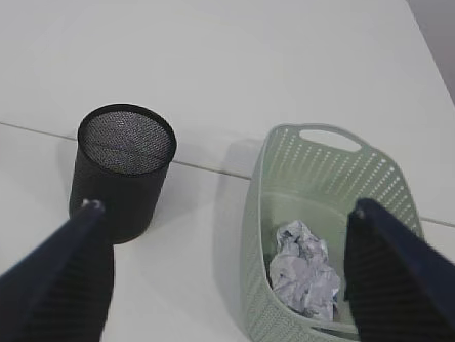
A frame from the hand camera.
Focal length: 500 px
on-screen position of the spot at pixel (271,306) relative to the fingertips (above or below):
below
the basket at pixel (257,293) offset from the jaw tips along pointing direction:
193 mm
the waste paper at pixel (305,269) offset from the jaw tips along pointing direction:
248 mm
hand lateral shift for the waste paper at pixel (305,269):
right 73 mm
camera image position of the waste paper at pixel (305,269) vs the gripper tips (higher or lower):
lower
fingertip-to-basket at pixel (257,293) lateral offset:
right 25 mm
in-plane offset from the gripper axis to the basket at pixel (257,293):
right 25 mm, then down 215 mm
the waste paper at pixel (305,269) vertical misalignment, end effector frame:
down 243 mm
